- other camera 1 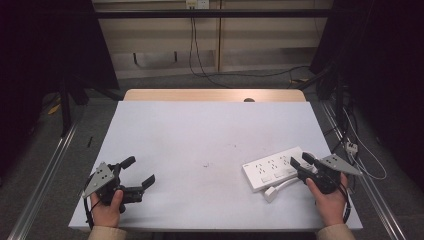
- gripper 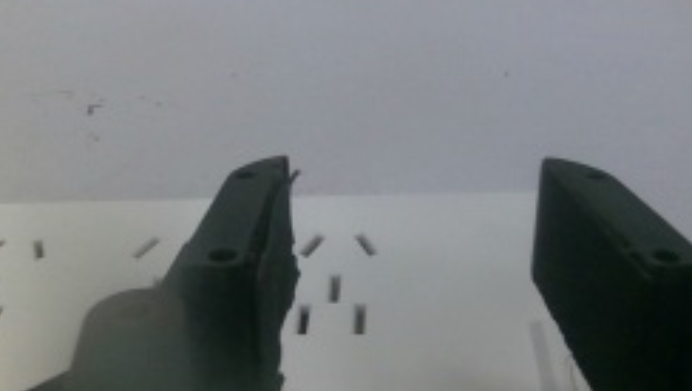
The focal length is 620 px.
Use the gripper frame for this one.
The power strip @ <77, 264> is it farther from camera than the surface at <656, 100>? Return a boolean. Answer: false
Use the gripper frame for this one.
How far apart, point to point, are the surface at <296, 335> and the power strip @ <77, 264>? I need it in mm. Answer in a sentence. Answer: The surface at <296, 335> and the power strip @ <77, 264> are 64 mm apart.
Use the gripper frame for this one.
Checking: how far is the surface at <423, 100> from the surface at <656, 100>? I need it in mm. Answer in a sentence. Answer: The distance separating the surface at <423, 100> and the surface at <656, 100> is roughly 91 mm.
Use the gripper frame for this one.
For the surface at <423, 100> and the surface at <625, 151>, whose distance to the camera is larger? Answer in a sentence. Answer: Between the surface at <423, 100> and the surface at <625, 151>, the more distant from the lens is the surface at <423, 100>.
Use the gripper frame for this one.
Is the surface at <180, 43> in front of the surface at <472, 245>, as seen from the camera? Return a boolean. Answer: false
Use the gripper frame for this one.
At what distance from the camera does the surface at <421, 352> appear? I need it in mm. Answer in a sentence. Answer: The surface at <421, 352> lies at roughly 133 mm from the camera.
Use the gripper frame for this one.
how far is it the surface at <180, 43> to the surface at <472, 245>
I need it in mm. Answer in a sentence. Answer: The distance from the surface at <180, 43> to the surface at <472, 245> is 213 mm.
